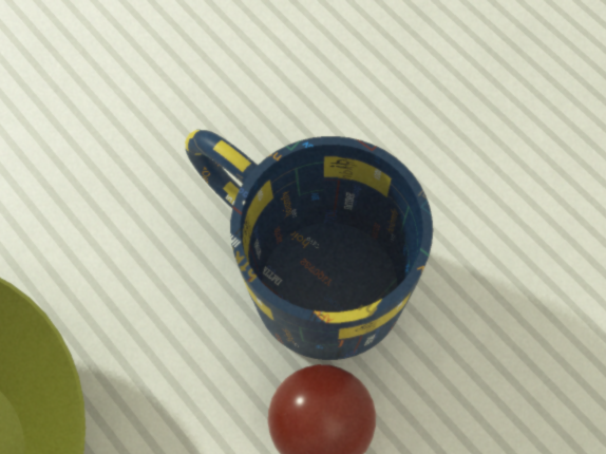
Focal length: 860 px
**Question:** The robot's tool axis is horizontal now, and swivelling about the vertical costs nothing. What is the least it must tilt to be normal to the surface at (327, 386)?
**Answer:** Roughly 66 deg

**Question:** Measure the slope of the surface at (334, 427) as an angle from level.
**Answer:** Roughly 23 deg

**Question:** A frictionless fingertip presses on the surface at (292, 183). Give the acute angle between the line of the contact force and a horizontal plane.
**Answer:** Roughly 3 deg

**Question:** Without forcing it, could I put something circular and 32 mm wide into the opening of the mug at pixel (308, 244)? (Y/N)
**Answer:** Y

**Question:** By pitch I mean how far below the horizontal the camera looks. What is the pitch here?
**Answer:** Roughly 67 deg

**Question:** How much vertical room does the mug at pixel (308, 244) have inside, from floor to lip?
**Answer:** Roughly 66 mm

